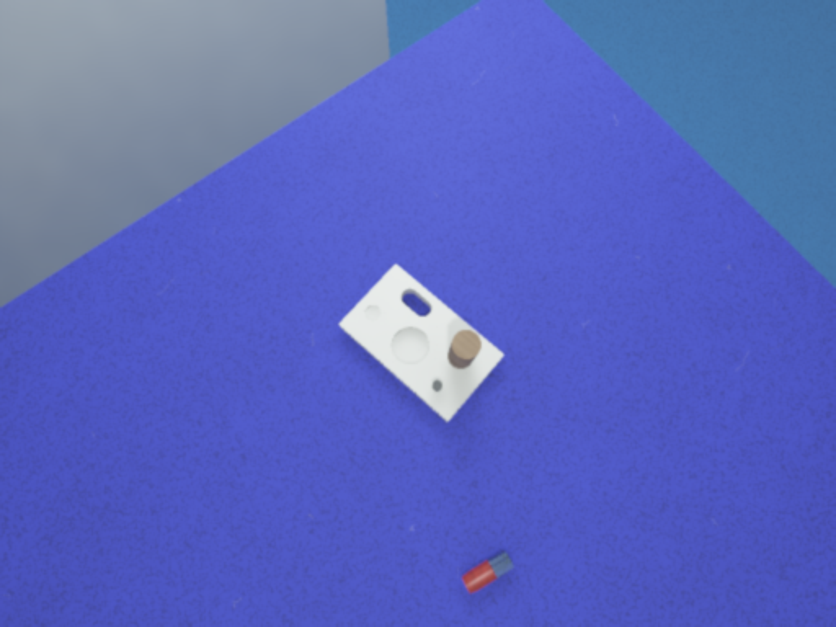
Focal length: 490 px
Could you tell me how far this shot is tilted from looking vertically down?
14 degrees
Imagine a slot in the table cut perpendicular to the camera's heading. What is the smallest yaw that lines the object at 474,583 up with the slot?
29 degrees
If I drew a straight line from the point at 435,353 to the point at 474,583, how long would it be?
16.9 centimeters
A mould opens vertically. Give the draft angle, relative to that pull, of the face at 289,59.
0 degrees
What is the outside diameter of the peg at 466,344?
2.1 centimeters
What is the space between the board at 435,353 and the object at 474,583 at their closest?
10.2 centimeters
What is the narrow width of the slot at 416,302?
1.5 centimeters
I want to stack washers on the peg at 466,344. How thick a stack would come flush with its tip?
5.1 centimeters
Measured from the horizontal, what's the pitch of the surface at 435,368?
0 degrees
